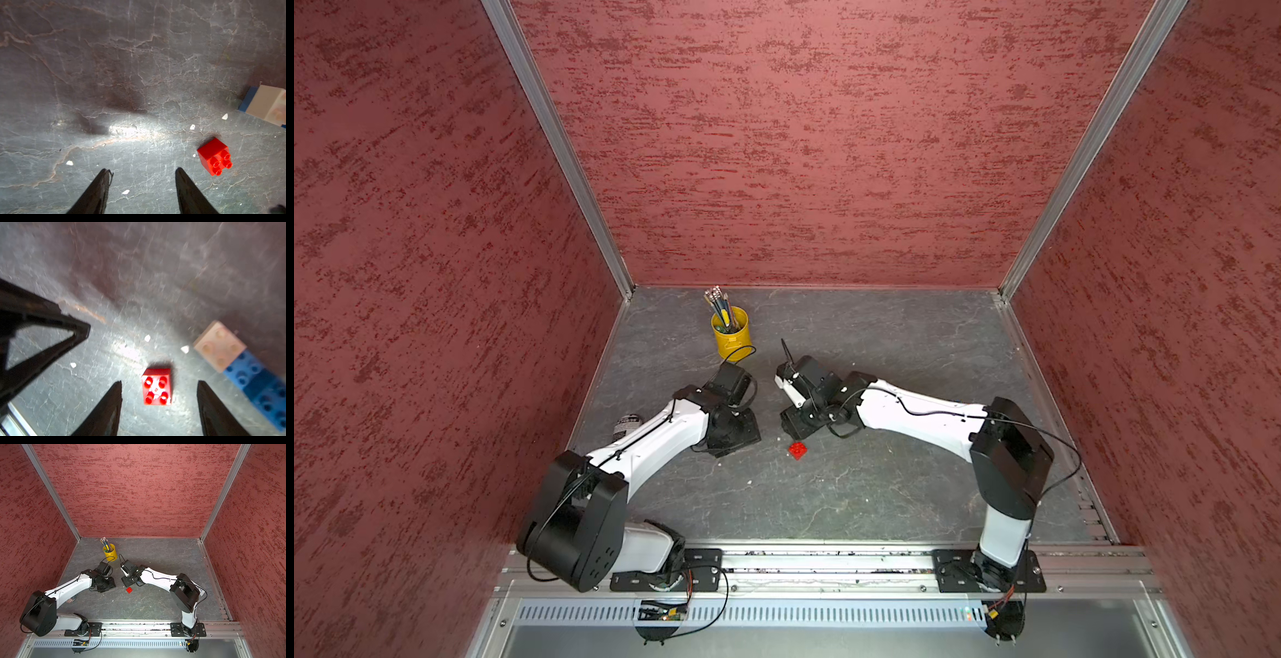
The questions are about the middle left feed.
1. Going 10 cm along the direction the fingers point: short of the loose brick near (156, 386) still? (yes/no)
no
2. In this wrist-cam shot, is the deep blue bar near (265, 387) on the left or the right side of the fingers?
right
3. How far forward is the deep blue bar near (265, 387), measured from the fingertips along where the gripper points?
around 18 mm
